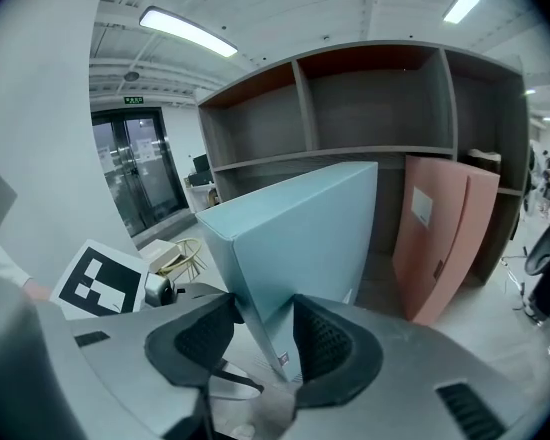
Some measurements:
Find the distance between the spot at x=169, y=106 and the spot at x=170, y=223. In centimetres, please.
roughly 255.9 centimetres
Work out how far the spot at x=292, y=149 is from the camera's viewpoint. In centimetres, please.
Maybe 45.1 centimetres.
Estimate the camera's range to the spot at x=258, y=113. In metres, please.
Roughly 0.433 metres from the viewpoint.
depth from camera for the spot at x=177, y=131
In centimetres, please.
262.4 centimetres.
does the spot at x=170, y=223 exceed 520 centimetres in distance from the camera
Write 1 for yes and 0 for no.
0
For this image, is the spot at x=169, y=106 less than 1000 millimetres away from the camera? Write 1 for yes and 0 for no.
0
